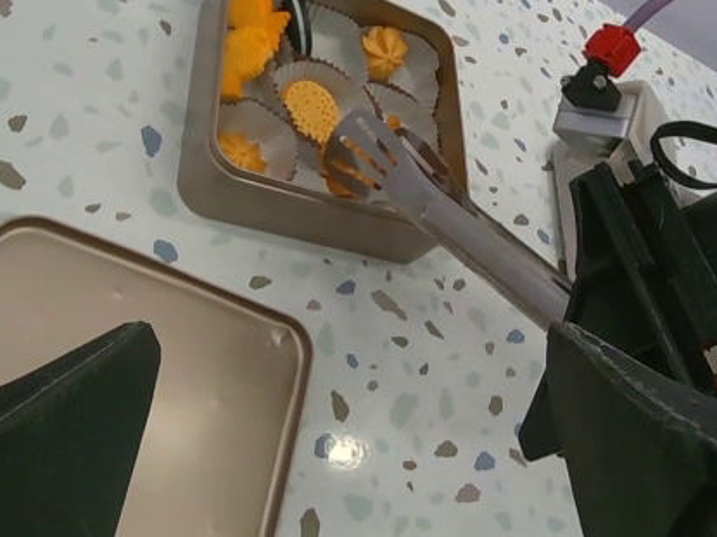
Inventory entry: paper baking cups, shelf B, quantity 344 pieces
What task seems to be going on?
Tongs seem to be picking up a cookie or similar treat from a tin.
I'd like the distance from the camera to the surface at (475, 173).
In camera coordinates, the surface at (475, 173) has a depth of 558 millimeters.
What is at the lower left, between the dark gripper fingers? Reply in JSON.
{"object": "flat tan metal tray or lid"}
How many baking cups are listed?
The entry lists 344 pieces.
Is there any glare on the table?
Yes, a bright spot near the bottom.
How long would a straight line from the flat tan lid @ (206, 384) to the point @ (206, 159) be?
The Euclidean distance from the flat tan lid @ (206, 384) to the point @ (206, 159) measures 123 millimeters.
